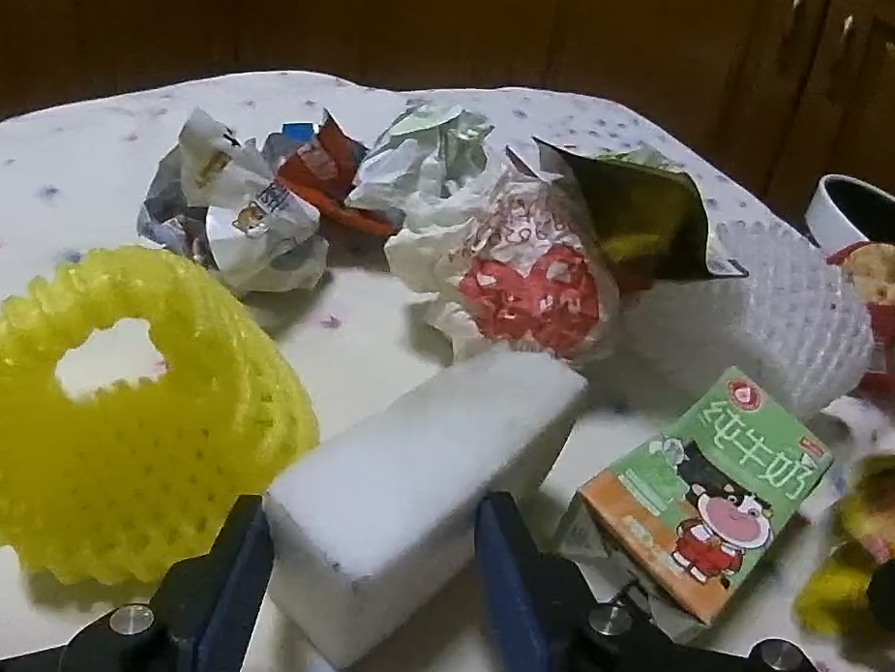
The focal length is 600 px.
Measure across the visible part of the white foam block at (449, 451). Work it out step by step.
Real size ≈ 8.7 cm
Endpoints: (278, 608), (552, 358)
Apparent size = sqrt((552 - 278)^2 + (608 - 358)^2) = 371 px
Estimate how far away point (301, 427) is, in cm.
13.5
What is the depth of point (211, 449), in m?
0.13
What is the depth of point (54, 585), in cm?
13.4
